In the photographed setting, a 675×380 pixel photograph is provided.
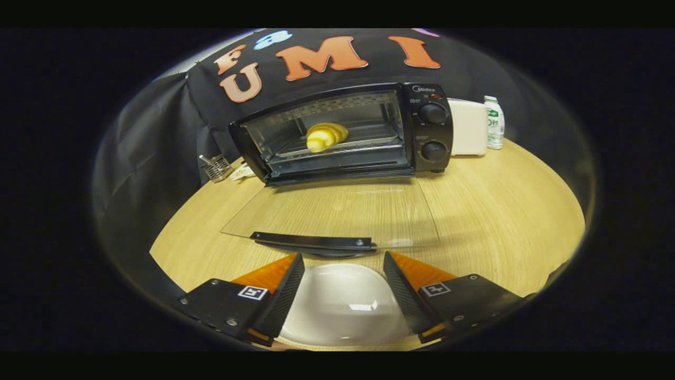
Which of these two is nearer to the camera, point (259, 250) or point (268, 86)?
point (259, 250)

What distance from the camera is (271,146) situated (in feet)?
1.097

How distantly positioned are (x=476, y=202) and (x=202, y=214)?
659 millimetres

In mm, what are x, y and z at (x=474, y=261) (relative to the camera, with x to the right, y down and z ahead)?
(150, 84, 138)

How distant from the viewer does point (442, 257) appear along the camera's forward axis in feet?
0.523

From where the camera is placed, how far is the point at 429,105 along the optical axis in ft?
0.536

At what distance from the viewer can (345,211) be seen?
0.261m

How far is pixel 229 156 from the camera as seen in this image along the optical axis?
0.993 m

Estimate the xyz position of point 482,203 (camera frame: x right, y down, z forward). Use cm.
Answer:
(21.3, 1.2, 19.6)

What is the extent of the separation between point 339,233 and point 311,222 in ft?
0.174

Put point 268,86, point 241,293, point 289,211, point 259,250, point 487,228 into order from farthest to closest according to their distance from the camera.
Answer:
point 268,86 > point 289,211 > point 259,250 > point 487,228 > point 241,293

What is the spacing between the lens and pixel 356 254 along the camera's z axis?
0.174 meters

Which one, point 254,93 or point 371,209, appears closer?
point 371,209

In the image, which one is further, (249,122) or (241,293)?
(249,122)

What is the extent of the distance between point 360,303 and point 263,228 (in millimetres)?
208

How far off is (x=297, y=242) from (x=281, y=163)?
0.227 metres

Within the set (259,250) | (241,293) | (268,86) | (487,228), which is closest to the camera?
(241,293)

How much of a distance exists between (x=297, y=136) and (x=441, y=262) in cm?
45.2

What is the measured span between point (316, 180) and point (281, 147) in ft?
0.473

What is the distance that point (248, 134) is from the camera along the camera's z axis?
0.272 meters

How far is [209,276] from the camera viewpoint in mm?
199

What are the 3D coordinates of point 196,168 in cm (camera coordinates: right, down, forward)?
(-92.4, -20.8, 79.4)

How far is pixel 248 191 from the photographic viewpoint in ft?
1.344
